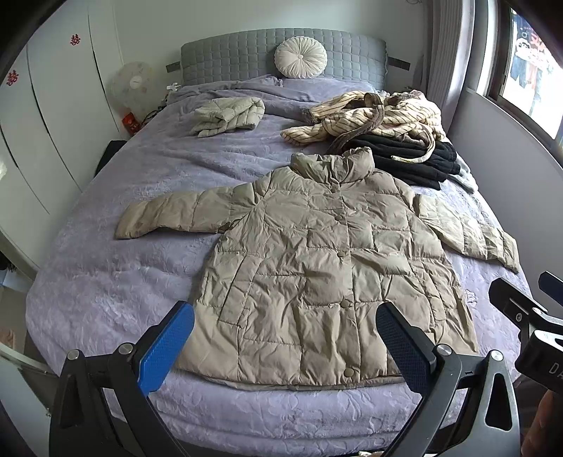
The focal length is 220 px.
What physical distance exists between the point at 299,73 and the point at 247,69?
415 millimetres

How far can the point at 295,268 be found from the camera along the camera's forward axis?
0.40m

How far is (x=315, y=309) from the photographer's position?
0.35 metres

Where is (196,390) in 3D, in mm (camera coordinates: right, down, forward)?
(-141, 239, 264)

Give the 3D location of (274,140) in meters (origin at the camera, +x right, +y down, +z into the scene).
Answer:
(-0.038, -0.382, 0.778)

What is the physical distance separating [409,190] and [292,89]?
104.7cm

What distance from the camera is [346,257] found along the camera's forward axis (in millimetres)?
408

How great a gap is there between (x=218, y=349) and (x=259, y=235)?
0.24 m

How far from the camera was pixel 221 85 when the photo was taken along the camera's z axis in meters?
1.15

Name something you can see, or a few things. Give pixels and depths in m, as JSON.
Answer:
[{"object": "striped garment", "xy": [373, 116], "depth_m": 0.588}, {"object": "purple bed", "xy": [105, 281], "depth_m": 0.402}, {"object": "folded pale jacket", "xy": [228, 114], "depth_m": 0.803}]

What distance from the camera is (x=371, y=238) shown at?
43.6cm

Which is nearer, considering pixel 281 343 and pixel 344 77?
pixel 281 343

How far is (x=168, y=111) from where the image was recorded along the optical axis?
3.582 ft

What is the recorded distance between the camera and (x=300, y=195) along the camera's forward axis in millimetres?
531

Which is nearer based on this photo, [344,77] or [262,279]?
[262,279]

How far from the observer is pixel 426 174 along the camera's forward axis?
583 millimetres

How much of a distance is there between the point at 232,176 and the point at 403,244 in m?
0.52

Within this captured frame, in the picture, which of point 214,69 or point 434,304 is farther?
point 214,69
